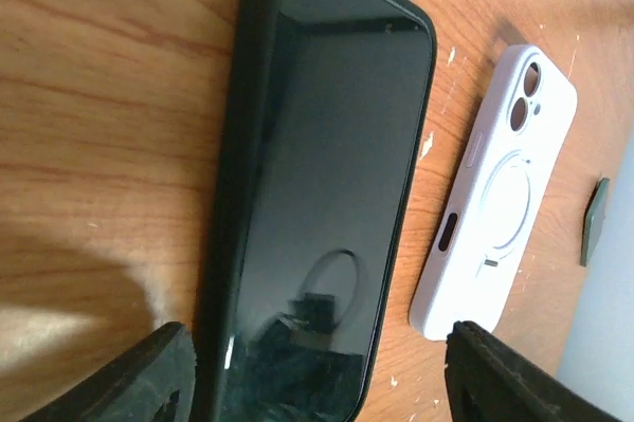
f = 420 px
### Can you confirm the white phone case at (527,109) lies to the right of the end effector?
yep

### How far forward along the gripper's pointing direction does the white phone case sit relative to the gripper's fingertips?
0.130 m

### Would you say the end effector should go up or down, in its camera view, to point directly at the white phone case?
up

